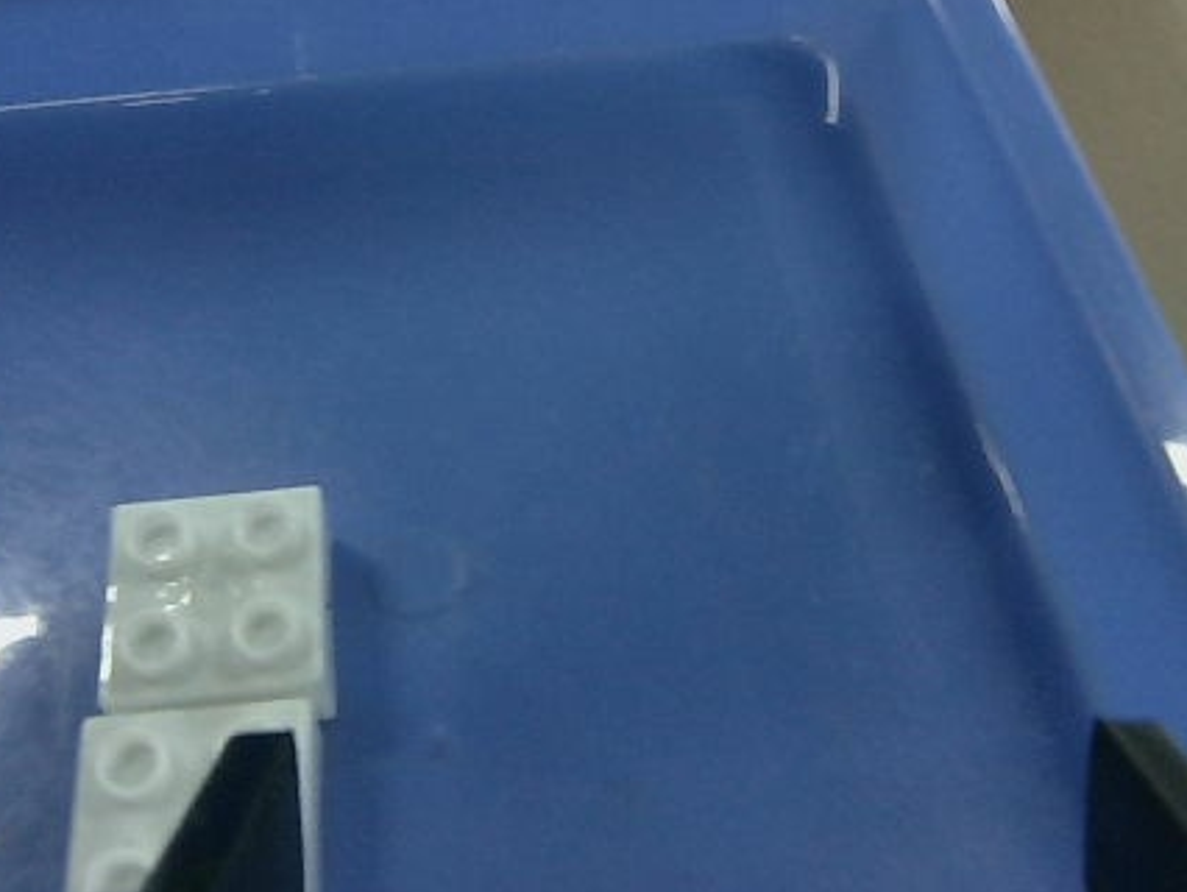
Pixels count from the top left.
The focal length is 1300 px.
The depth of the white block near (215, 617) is 19.6 cm.
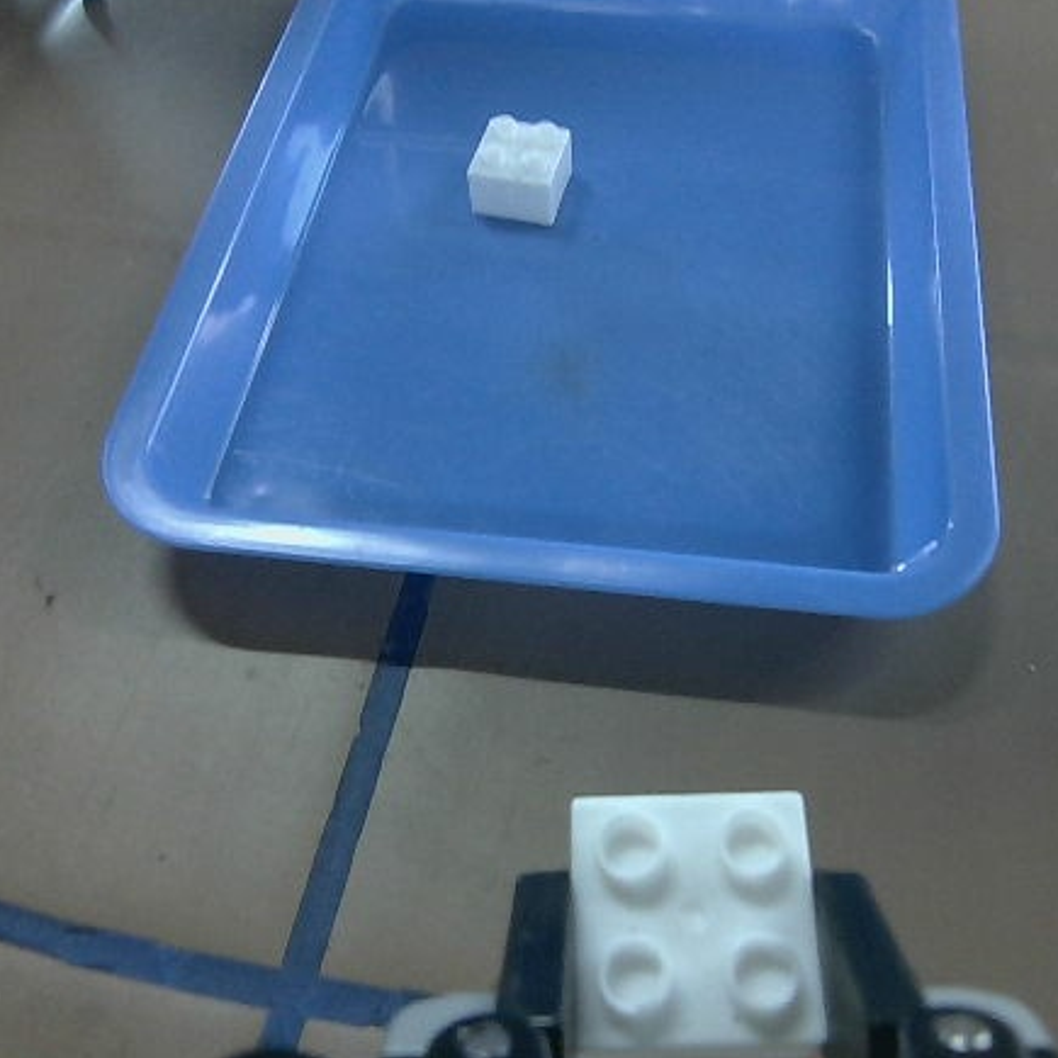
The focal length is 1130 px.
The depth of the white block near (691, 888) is 14.9 cm.
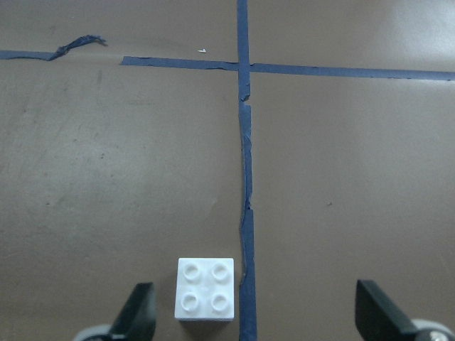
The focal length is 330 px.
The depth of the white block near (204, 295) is 17.7 cm.
